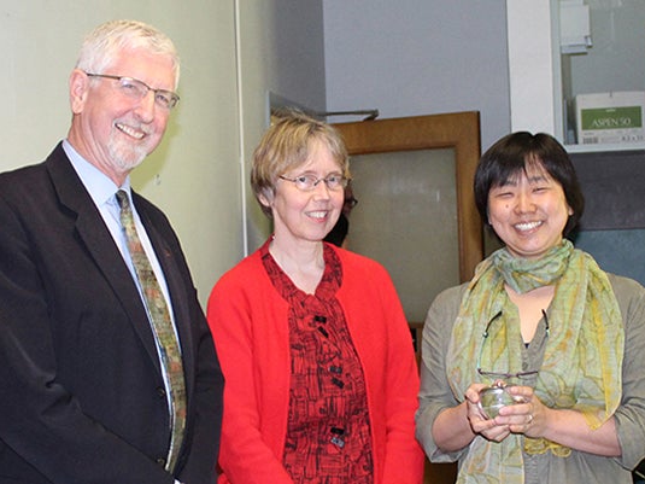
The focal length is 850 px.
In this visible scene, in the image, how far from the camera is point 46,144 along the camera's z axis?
198 cm

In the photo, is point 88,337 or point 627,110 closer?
point 88,337

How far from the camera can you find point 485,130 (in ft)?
16.6

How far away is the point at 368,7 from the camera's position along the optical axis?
526cm

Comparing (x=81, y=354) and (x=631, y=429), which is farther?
(x=631, y=429)

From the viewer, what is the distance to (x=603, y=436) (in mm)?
1774

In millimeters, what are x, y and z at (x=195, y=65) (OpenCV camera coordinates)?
(-423, -588, 2845)

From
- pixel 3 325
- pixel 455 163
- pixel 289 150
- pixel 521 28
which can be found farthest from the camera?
pixel 455 163

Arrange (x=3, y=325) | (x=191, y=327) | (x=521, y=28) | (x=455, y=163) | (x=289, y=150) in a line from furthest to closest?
(x=455, y=163) → (x=521, y=28) → (x=289, y=150) → (x=191, y=327) → (x=3, y=325)

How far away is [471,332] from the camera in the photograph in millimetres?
1936

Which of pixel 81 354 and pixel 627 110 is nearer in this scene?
pixel 81 354

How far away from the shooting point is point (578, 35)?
370 cm

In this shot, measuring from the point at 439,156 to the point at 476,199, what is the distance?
8.84 ft

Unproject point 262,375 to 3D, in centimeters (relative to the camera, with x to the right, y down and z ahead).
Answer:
(-14, 31, 196)

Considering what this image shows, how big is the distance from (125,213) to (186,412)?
40cm

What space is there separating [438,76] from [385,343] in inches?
130

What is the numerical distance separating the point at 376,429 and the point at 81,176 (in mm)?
926

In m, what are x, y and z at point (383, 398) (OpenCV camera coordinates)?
(0.15, 0.39, 2.11)

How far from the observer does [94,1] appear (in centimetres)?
223

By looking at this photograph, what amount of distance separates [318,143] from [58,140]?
62 cm

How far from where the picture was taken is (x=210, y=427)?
172 cm

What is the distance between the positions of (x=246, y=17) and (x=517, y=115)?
3.82ft

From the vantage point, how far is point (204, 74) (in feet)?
9.60
